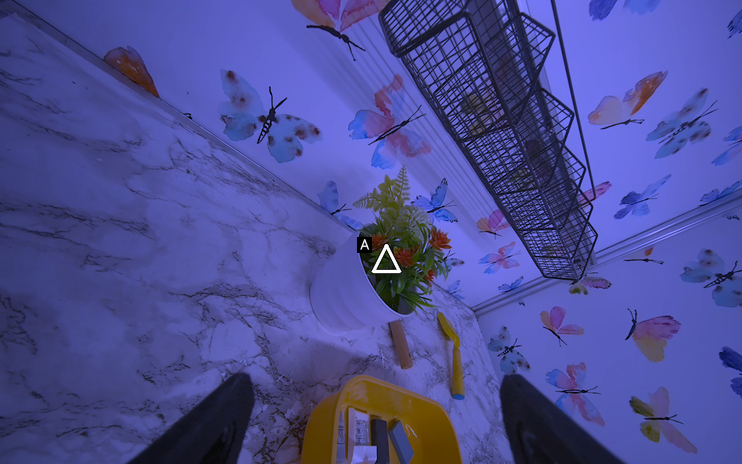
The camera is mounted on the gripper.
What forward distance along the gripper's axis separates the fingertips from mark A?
22.1 centimetres

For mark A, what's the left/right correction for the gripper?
Right 1.4 centimetres

